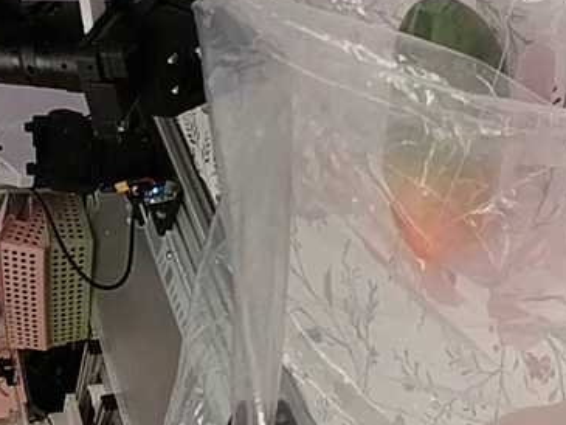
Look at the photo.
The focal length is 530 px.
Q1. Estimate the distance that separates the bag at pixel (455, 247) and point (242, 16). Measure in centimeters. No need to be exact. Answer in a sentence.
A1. Between the bag at pixel (455, 247) and point (242, 16), the distance is 17 centimeters.

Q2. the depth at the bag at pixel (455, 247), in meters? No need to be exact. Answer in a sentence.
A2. The camera sees the bag at pixel (455, 247) at a depth of 0.23 meters.

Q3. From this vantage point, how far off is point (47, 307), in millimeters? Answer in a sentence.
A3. In this image, the depth of point (47, 307) is roughly 895 millimeters.

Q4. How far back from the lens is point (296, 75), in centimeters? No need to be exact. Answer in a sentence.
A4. Seen from the camera, point (296, 75) lies at a depth of 29 centimeters.

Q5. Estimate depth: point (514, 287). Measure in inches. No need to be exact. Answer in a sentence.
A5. In this image, the depth of point (514, 287) is roughly 9 inches.

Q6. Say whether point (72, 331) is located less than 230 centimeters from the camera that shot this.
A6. yes

